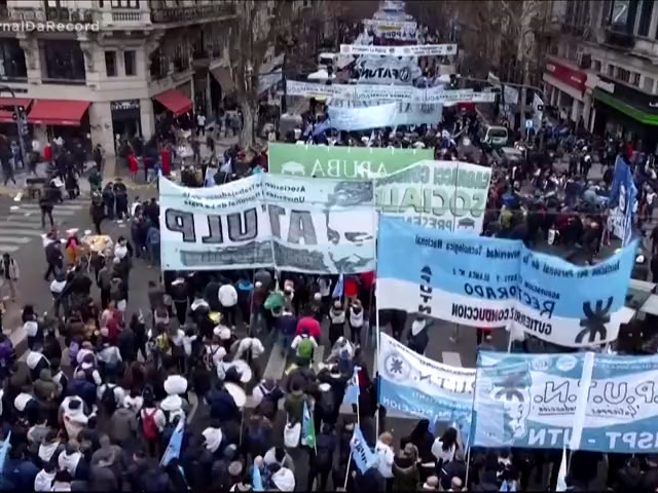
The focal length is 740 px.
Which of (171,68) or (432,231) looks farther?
(171,68)

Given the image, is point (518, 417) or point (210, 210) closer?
point (518, 417)

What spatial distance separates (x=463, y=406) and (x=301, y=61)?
154 feet

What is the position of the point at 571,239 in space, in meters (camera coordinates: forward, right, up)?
(19.25, 6.32, 0.17)

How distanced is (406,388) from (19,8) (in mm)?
28296

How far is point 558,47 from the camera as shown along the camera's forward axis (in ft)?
154

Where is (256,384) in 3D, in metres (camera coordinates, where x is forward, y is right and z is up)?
(13.04, -1.27, -2.42)

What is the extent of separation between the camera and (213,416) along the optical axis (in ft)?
35.7

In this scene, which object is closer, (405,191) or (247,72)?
(405,191)

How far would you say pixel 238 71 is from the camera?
112ft

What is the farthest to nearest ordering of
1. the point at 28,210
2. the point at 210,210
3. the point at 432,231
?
the point at 28,210 → the point at 210,210 → the point at 432,231

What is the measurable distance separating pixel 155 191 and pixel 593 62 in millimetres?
24848

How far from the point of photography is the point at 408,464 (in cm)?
942

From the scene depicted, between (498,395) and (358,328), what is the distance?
5.15m

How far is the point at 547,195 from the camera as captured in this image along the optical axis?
21.8m

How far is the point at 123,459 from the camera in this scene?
31.7 feet

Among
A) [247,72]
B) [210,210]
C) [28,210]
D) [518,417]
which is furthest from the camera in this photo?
[247,72]

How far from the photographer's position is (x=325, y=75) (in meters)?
43.2

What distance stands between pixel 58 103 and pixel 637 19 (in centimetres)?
2597

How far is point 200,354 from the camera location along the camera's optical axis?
42.3 feet

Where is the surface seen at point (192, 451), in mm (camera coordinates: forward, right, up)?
(9719, -1771, -2668)

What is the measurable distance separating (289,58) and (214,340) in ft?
146

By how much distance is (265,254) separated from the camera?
49.7 ft
